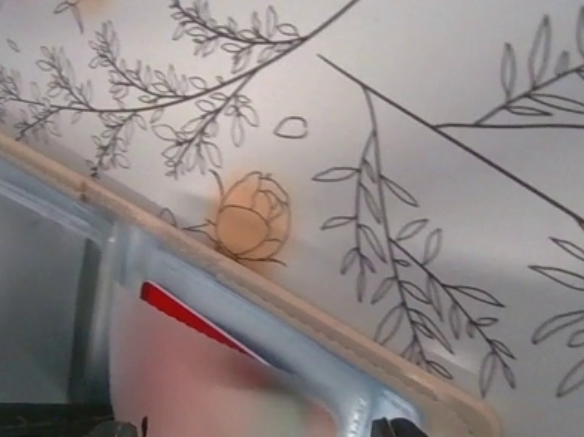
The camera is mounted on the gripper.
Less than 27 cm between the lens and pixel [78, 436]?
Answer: Yes.
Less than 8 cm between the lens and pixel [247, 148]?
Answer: No.
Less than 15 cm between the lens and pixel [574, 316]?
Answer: Yes.
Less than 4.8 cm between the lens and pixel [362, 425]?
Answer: No.
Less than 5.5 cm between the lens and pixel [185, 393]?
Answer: No.
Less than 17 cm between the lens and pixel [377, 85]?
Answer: Yes.
